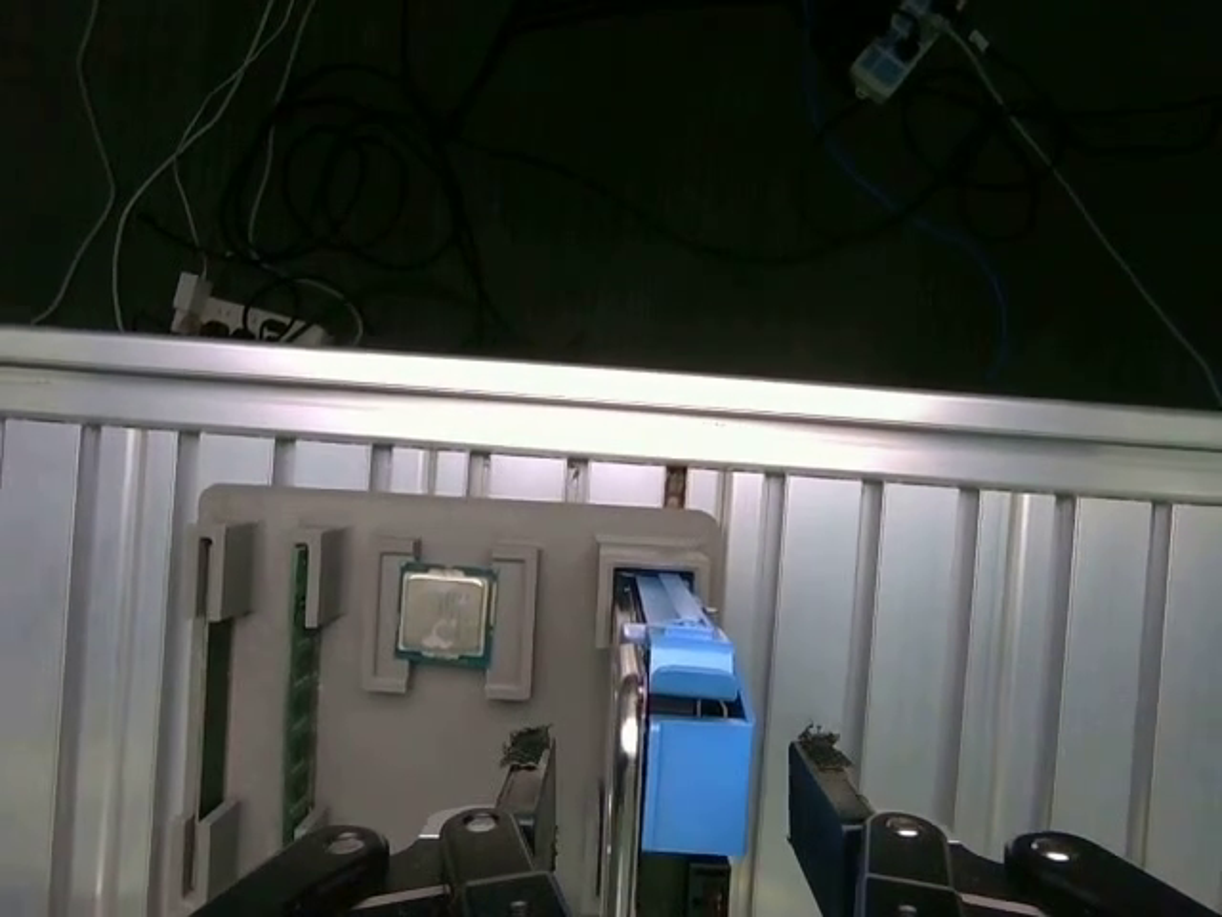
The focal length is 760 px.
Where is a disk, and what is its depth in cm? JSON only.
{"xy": [682, 700], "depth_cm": 15.2}
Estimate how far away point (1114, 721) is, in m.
0.305
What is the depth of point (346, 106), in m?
1.131
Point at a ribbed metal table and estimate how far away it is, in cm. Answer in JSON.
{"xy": [993, 633], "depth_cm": 30.5}
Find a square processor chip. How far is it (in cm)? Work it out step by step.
Position in the image: (443, 618)
Edges: (397, 610), (492, 618)
Size in the image = √((492 − 397)² + (618 − 610)²) = 95 px
Actual size ≈ 3.6 cm
Distance from the camera = focal length × actual size / size in the image = 760 × 3.6 / 95 = 28.8 cm
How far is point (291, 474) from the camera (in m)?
0.303
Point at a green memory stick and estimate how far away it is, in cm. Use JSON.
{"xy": [298, 688], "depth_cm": 27.6}
